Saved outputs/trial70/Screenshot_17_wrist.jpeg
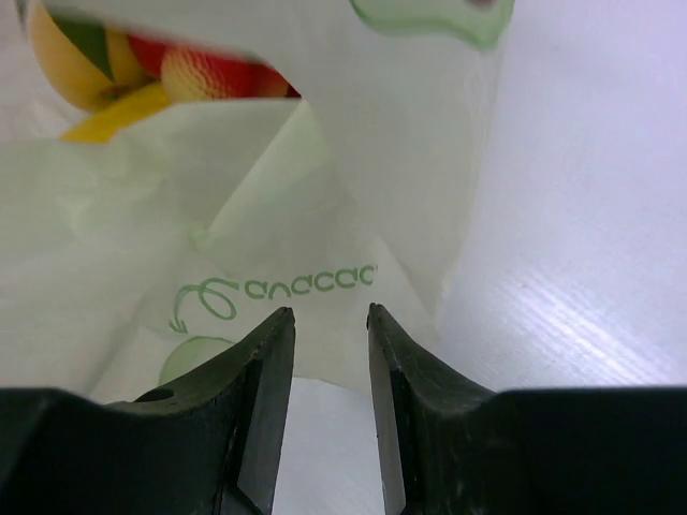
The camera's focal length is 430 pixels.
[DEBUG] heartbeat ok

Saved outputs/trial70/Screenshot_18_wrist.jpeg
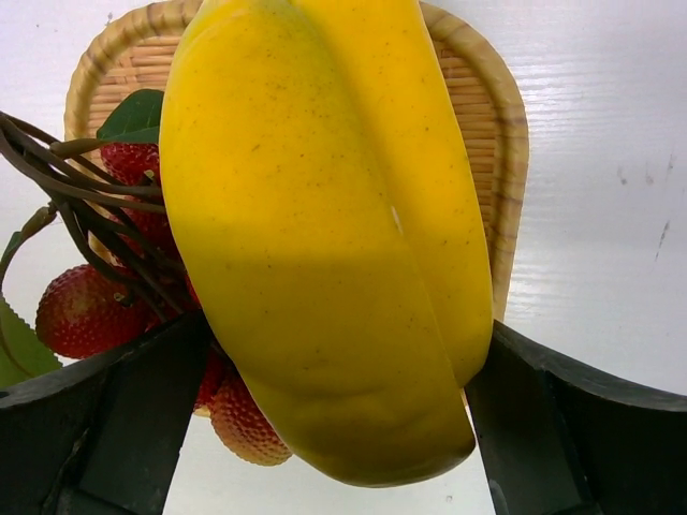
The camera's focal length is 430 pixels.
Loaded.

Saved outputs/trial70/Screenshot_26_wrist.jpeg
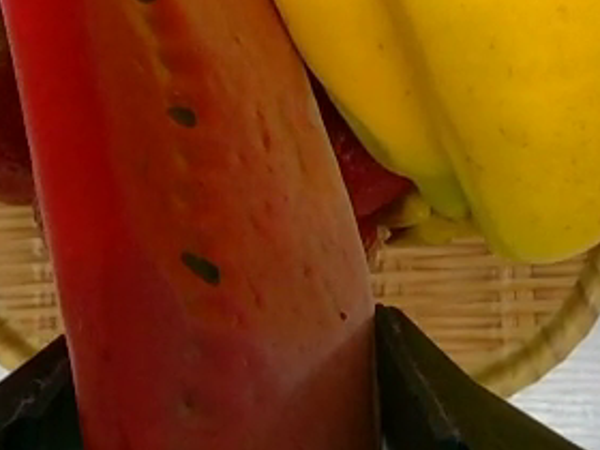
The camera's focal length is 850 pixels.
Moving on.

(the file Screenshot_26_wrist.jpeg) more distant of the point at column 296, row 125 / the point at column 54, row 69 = point at column 296, row 125
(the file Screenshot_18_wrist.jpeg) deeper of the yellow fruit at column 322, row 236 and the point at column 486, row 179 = point at column 486, row 179
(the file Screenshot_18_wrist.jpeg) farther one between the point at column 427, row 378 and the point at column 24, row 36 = point at column 24, row 36
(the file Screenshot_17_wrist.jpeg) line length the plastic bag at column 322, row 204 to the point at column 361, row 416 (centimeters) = 11.3
